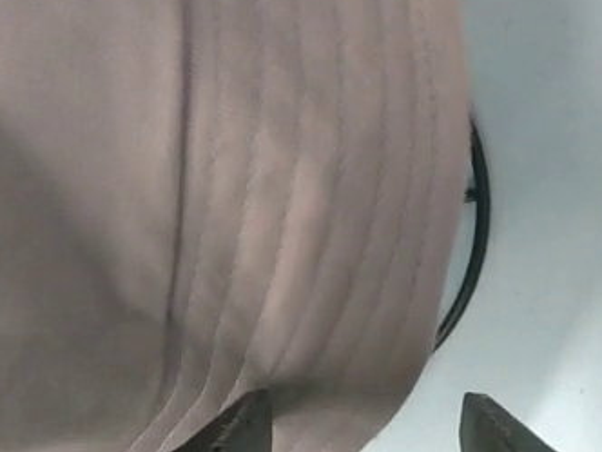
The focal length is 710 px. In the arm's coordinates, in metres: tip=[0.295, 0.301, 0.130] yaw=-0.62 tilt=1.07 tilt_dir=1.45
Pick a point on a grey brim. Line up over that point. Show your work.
Grey brim: pixel (57, 158)
Going straight down, the gripper lands at: (361, 392)
Offset right in the image ≈ -0.020 m
Offset up in the image ≈ 0.043 m
Image right, in the arm's axes = (cos(yaw), sin(yaw)) = (cos(-0.62), sin(-0.62)) = (0.814, -0.581)
Image up, in the arm's axes = (-sin(yaw), cos(yaw)) = (0.581, 0.814)
Move = offset right × image right + offset up × image up = -0.020 × (0.814, -0.581) + 0.043 × (0.581, 0.814) = (0.009, 0.047) m
Goal = tip + move = (0.295, 0.301) + (0.009, 0.047) = (0.304, 0.348) m
Distance to move = √(0.009² + 0.047²) = 0.048 m
Lined up before the move (within 0.02 m)? 0.048 ≥ 0.02, so no
